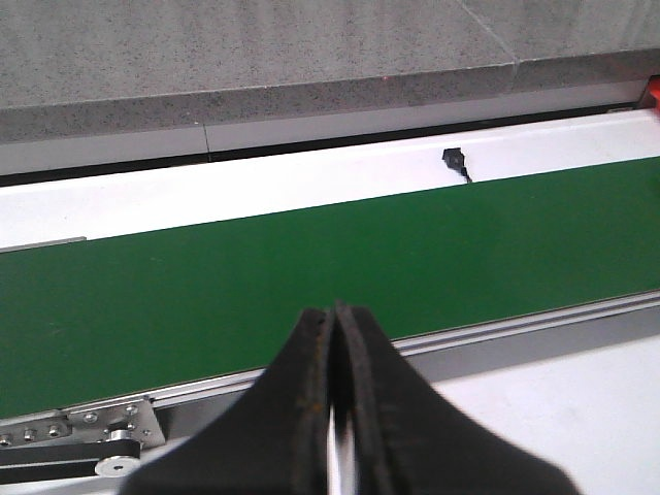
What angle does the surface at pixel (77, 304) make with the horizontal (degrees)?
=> 1
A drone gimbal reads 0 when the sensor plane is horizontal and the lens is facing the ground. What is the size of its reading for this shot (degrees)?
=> 43
